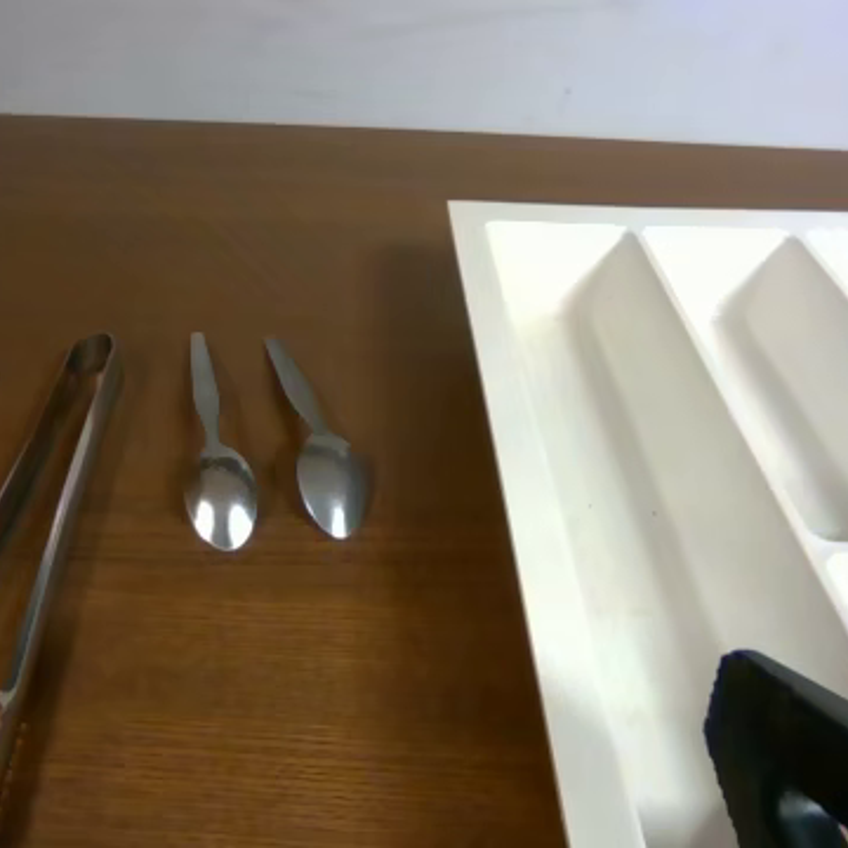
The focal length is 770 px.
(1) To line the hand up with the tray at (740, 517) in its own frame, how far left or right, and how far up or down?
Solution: right: 135 mm and down: 73 mm
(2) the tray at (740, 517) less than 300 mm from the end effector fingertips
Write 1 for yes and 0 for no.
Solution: 1
